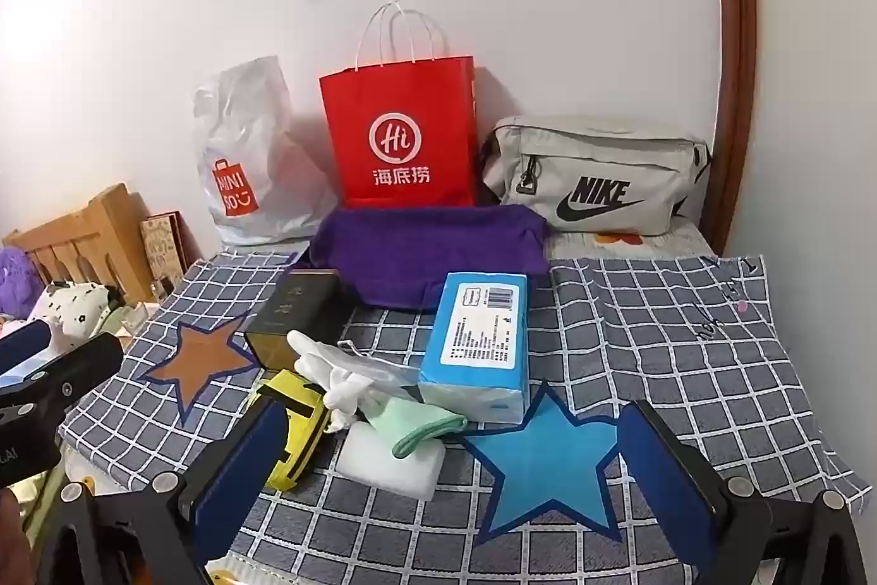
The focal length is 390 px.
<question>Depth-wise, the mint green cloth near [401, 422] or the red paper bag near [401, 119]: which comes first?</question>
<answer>The mint green cloth is nearer the lens.</answer>
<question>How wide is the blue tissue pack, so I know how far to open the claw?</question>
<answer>About 0.089 meters across.</answer>
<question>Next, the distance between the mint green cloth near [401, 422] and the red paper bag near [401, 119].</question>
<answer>Estimated: 0.451 meters.</answer>
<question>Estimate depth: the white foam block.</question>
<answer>Close to 0.286 meters.</answer>
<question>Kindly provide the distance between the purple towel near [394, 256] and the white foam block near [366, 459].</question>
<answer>Best guess: 0.337 meters.</answer>
